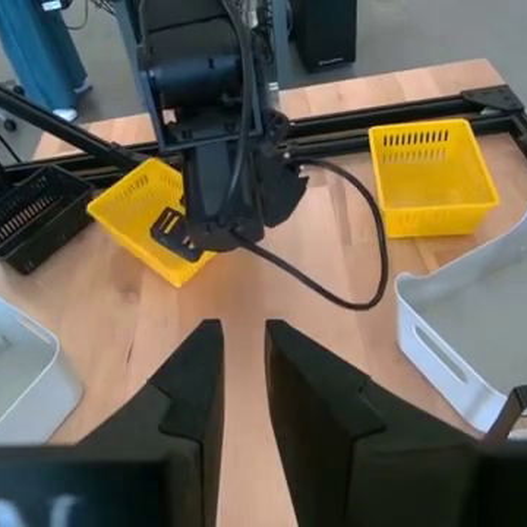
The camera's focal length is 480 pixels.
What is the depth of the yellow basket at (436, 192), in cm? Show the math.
Real span ≈ 12.7 cm
Edge pixels: (377, 184), (487, 173)
Span in pixels = √((487 - 377)² + (184 - 173)²) = 111 px
Distance = focal length × real span / span in pixels = 480 × 12.7 / 111 = 54.9 cm
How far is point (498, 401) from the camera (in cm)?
34.7
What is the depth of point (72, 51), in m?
2.329
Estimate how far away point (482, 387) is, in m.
0.351
